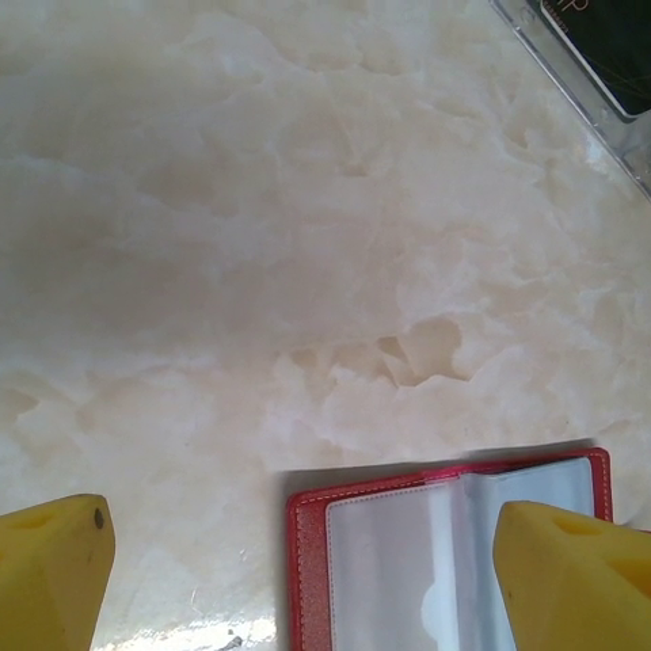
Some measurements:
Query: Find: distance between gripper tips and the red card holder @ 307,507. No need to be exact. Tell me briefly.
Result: Distance is 10 cm.
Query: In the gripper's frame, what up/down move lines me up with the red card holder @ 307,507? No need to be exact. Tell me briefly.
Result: You'd move 7 cm down.
